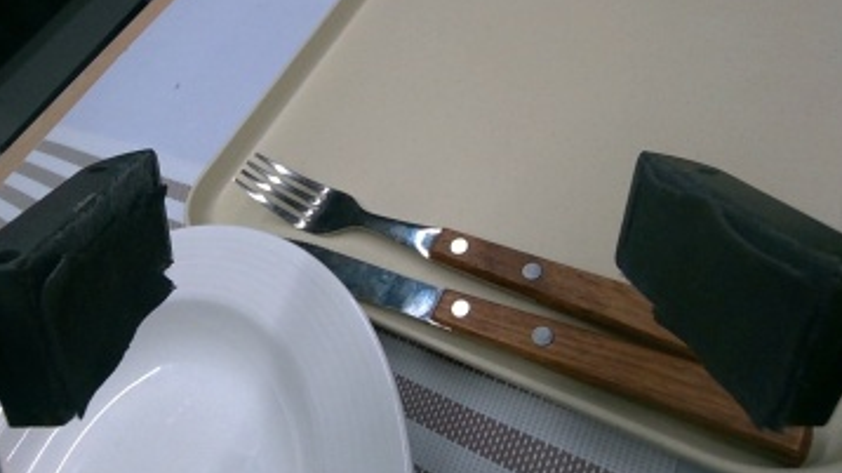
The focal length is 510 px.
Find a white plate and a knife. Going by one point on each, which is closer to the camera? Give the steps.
White plate: pixel (248, 391), depth ≈ 18.7 cm
Knife: pixel (657, 377), depth ≈ 13.3 cm
Depths: 13.3 < 18.7
Closer: knife
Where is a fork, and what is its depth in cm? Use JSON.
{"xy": [321, 210], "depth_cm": 23.1}
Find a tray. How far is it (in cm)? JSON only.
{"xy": [542, 45], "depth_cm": 24.3}
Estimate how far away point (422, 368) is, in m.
0.175
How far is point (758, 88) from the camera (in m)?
0.184
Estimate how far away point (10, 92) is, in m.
1.542
